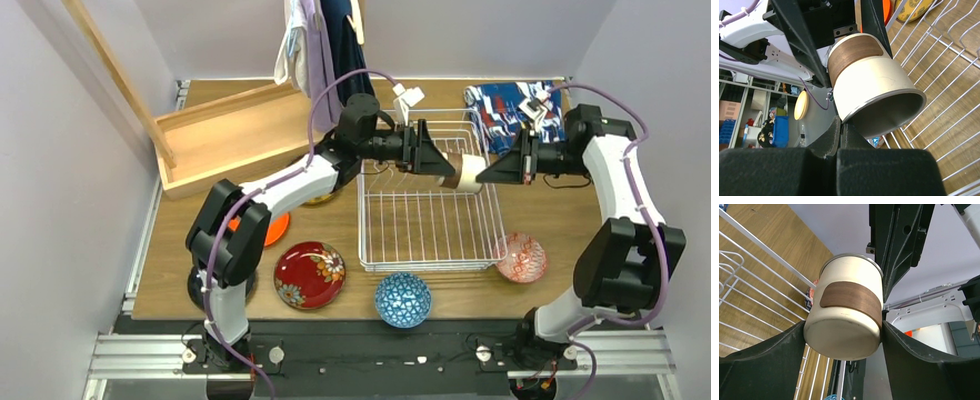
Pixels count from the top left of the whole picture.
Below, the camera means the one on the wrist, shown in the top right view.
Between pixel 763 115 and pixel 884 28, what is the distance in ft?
9.37

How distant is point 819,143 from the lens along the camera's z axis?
0.282 feet

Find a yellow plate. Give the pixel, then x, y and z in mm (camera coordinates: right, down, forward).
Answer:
[914,10], at (135, -187, 333)

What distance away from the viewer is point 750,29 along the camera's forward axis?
0.33 m

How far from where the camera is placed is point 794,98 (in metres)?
3.07

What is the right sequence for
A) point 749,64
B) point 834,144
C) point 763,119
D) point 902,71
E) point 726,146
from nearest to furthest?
point 834,144 < point 902,71 < point 749,64 < point 726,146 < point 763,119

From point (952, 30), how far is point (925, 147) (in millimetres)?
255

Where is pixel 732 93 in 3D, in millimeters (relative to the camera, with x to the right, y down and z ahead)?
(-1956, -92, 2614)

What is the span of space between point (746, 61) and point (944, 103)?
0.53 meters

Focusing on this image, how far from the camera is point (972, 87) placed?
28.2 centimetres

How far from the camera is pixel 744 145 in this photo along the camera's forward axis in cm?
218.4

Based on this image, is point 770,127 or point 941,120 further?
point 770,127

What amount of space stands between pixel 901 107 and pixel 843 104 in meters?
0.07

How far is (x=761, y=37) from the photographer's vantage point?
36.0 cm

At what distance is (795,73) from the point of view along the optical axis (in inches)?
23.46

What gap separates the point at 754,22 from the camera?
1.029 feet

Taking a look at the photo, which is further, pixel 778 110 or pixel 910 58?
pixel 778 110

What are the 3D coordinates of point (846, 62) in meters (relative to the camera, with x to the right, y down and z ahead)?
(-0.004, -0.032, 0.140)
